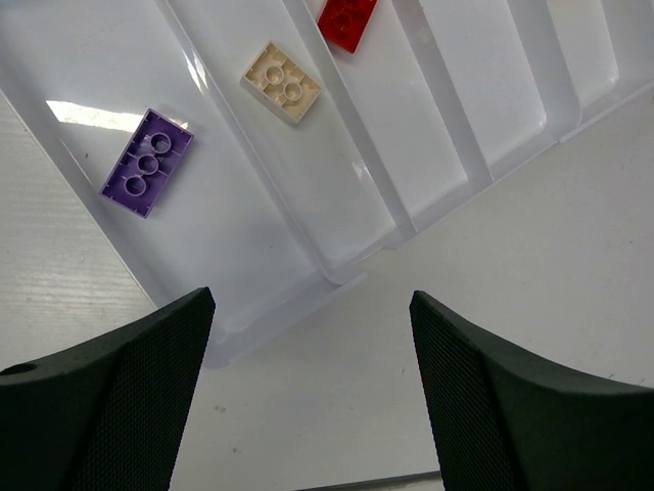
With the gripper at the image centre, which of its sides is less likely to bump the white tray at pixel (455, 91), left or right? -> left
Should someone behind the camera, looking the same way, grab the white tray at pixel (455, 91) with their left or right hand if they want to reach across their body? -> left
